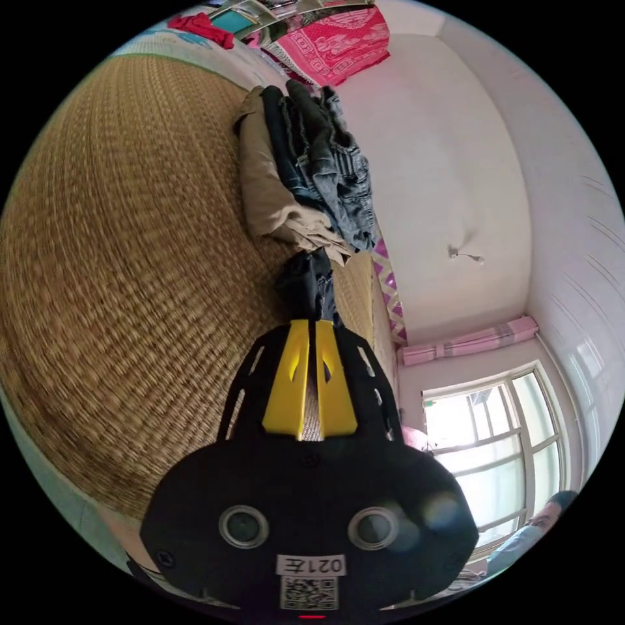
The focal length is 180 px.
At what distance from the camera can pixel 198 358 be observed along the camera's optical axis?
155mm

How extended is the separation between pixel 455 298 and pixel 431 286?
1.648 feet

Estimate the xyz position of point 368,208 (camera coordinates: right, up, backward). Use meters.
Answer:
(0.141, 0.286, -0.418)

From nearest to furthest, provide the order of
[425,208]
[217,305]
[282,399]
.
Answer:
[282,399], [217,305], [425,208]

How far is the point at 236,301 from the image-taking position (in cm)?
21.6

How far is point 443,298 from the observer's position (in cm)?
261.0

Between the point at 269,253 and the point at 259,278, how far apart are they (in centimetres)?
6.4

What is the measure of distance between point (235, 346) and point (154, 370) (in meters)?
0.097

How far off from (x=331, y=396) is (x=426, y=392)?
3.264 m

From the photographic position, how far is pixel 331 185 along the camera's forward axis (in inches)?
11.83

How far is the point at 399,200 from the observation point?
1.998m

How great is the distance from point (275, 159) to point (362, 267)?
1.117 meters

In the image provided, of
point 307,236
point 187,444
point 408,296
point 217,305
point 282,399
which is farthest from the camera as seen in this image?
point 408,296

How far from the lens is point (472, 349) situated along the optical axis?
246.1 cm

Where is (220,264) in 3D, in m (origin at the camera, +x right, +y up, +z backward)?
(-0.115, 0.066, -0.203)

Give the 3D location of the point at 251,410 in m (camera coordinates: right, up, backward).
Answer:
(-0.025, -0.037, -0.066)

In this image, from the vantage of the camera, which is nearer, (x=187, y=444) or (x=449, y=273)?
(x=187, y=444)

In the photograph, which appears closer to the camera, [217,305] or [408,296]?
[217,305]

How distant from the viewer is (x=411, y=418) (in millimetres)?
2259

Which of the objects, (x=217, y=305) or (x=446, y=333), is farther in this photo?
(x=446, y=333)

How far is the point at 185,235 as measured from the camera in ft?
0.527

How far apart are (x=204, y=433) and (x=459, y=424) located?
10.975 feet

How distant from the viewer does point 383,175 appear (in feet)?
6.118
